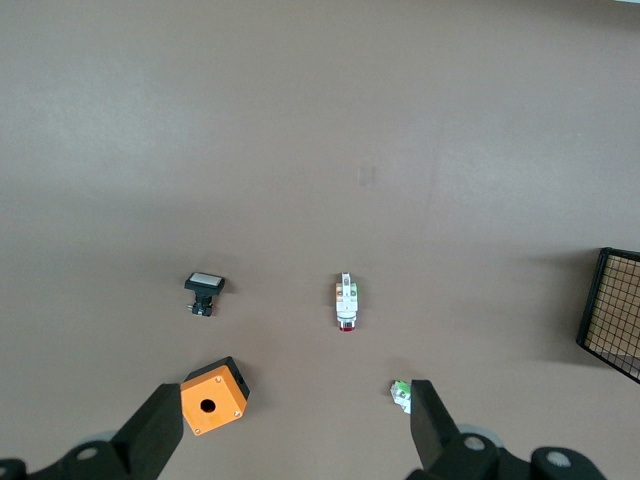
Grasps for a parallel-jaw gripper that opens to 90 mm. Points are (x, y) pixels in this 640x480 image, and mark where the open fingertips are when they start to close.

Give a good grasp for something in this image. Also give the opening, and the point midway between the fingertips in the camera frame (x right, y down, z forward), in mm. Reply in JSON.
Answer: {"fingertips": [[199, 321], [207, 265]], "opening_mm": 88, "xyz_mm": [-179, 74, 578]}

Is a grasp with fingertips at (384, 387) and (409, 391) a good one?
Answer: Yes

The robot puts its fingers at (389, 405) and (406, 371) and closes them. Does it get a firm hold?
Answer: Yes

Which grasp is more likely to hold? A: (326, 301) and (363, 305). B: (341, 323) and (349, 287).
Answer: A

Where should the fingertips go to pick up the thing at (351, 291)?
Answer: [[328, 299], [361, 300]]

